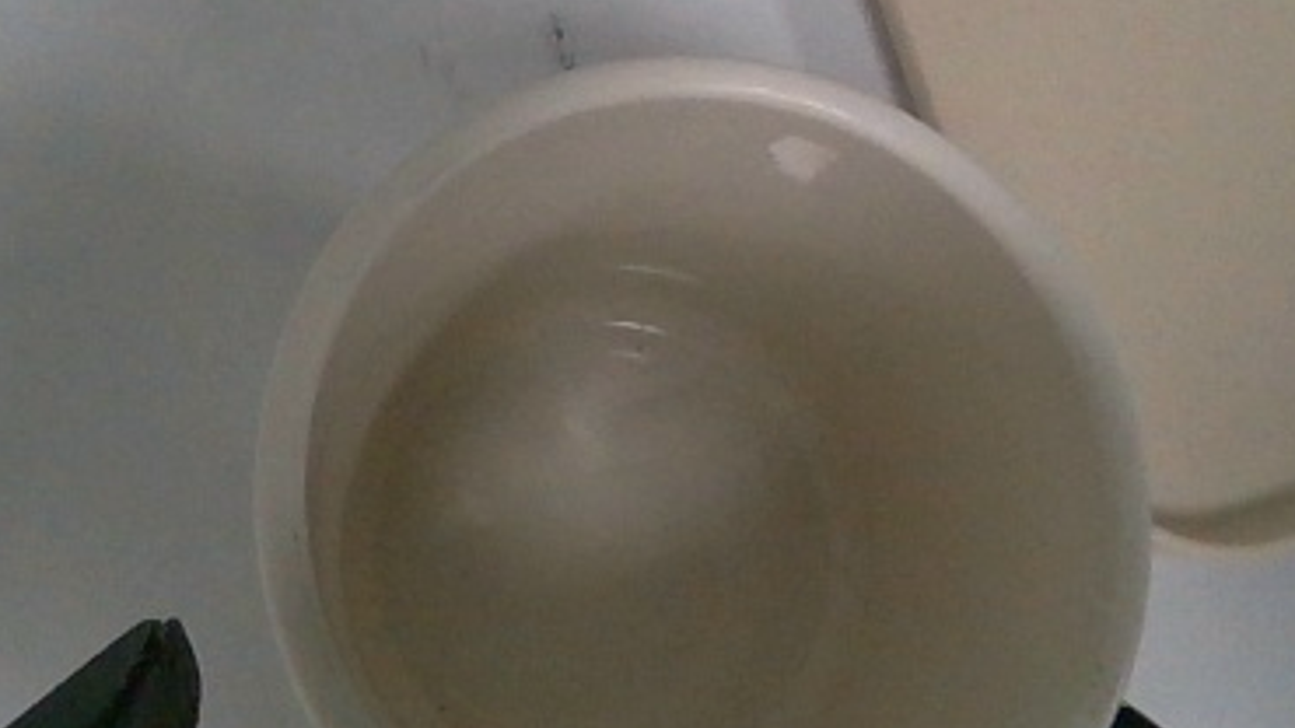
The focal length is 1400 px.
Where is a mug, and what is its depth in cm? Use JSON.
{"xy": [701, 509], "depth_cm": 22.9}
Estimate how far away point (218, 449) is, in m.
0.219
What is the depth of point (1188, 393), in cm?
24.8
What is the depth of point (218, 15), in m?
0.238
